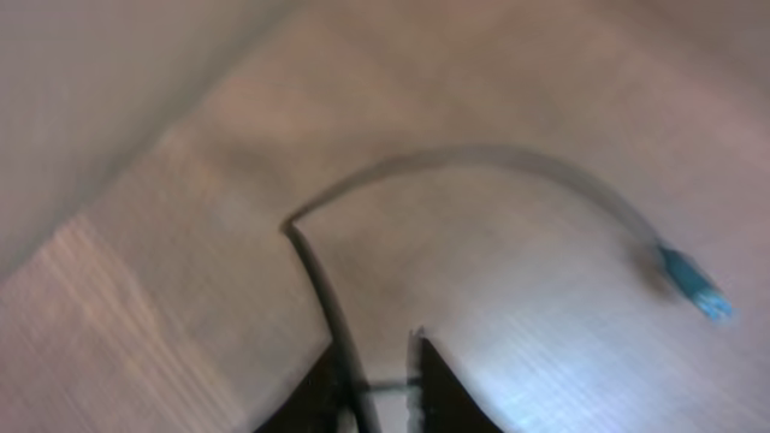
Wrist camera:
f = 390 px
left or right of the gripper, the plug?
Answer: Right
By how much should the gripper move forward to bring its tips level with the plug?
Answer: 12.3cm
